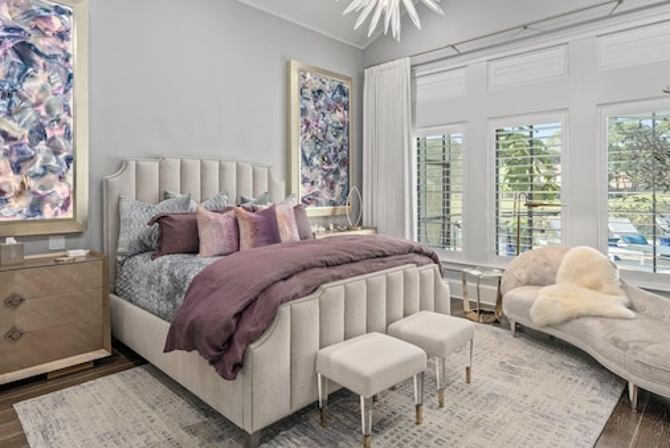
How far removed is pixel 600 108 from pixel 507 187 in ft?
3.77

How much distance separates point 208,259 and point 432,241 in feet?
10.6

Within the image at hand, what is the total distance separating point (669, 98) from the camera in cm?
355

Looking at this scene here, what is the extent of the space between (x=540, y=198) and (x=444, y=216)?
3.84 ft

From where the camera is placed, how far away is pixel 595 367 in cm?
312

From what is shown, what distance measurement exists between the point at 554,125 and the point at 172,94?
12.7 feet

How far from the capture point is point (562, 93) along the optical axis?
4.15 meters

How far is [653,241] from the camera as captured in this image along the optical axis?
12.3ft

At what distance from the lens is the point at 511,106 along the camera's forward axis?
450 centimetres

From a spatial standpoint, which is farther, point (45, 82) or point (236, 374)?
point (45, 82)

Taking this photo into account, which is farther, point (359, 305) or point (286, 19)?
point (286, 19)

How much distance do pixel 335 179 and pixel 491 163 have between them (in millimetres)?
1990

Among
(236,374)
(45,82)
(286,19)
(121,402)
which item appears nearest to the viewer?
(236,374)

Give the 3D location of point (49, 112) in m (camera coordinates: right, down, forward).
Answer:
(-2.25, -0.88, 3.07)

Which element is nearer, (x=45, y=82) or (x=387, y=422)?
(x=387, y=422)

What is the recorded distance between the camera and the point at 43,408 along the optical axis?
2.42m

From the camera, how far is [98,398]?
255 cm

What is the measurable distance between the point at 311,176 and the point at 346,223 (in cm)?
94

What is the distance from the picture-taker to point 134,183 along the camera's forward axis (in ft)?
11.6

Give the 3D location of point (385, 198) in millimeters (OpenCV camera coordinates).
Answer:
(685, -361, 5549)

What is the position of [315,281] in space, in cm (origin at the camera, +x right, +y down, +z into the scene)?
(-11, 32, 233)

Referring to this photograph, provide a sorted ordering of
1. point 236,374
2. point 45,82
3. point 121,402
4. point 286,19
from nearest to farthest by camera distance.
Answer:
point 236,374, point 121,402, point 45,82, point 286,19

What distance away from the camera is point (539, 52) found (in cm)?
427
